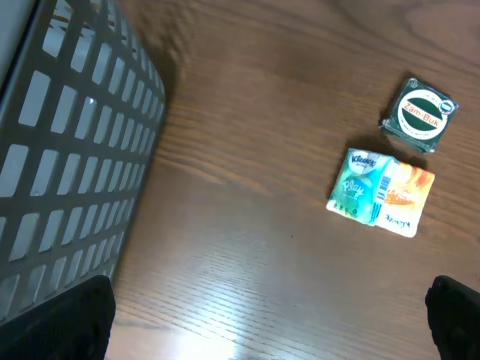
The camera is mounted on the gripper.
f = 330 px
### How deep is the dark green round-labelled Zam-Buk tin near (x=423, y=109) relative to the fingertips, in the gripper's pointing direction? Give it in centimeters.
28.7

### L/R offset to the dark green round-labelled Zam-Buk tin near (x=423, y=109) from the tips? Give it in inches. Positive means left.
-6.8

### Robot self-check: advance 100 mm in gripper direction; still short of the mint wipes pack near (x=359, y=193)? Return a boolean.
True

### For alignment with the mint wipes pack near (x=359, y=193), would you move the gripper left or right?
right

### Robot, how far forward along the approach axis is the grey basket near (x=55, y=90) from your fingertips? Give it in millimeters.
102

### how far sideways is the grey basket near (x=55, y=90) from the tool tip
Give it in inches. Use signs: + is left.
4.4

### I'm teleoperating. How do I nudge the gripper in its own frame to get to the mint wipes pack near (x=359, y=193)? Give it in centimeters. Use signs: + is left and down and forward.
(-9.6, 9.0, 22.9)

